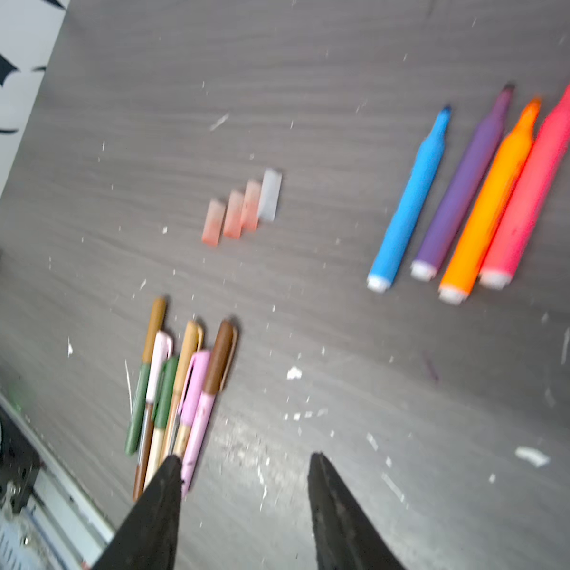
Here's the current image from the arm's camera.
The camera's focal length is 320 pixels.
What offset, measured in the gripper's frame, separates the fingertips from the purple marker at pixel (490, 129)? I need it in centimeters. Leave out the unit. Positive means left and down and forward.
Answer: (-14.8, -8.1, 14.8)
What offset, measured in the gripper's frame, separates the fingertips from the red marker at pixel (522, 212)? I need it in centimeters. Leave out the unit. Use signs: + is left and down and forward.
Answer: (-15.3, -4.3, 11.1)
What offset, measured in the gripper's frame, separates the fingertips from the blue marker at pixel (430, 153)? I need it in centimeters. Leave out the unit. Use signs: + is left and down and forward.
Answer: (-12.0, -6.8, 15.8)
Tell me the gap between the fingertips and the pink pen at pixel (199, 361). I need it in centimeters. Leave out the unit.
Answer: 17.7
